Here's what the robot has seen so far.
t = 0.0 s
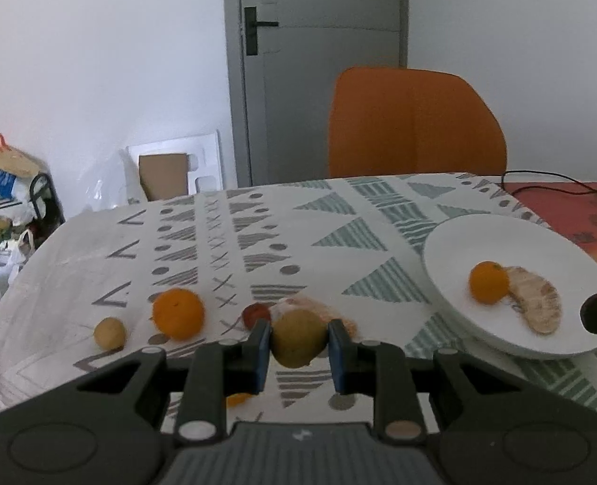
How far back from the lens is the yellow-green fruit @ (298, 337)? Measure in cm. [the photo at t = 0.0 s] 13.2 centimetres.
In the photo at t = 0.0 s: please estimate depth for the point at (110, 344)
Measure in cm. 24.2 centimetres.
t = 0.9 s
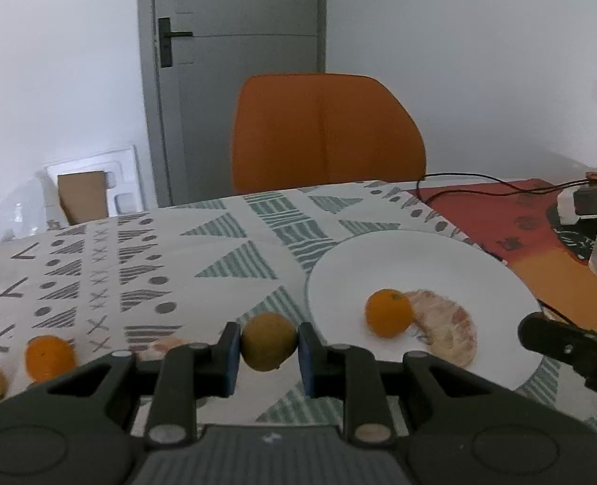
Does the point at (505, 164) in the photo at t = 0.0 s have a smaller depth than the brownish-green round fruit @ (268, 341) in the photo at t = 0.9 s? No.
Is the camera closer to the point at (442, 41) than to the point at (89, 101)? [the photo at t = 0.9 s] Yes.
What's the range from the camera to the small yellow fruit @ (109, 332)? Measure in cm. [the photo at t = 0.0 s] 24.4 centimetres.
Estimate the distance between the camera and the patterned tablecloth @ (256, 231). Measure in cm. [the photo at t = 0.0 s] 39.7 centimetres.
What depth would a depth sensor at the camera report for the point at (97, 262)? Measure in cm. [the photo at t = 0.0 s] 35.7 centimetres.
